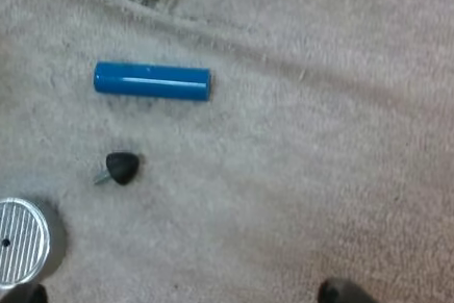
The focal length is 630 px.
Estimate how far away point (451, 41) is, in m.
0.34
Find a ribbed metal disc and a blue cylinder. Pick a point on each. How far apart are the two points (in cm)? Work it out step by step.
Ribbed metal disc: at (6, 243), depth ≈ 34.4 cm
Blue cylinder: at (175, 82), depth ≈ 34.9 cm
Offset in the image plane ≈ 12.7 cm
Depth offset = 34.9 - 34.4 = 0.5 cm
Straight-line distance = √(offset in the image plane² + depth offset²) = √(12.7² + 0.5²) = 12.7 cm
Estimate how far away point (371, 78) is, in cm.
34.2
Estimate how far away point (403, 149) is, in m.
0.34
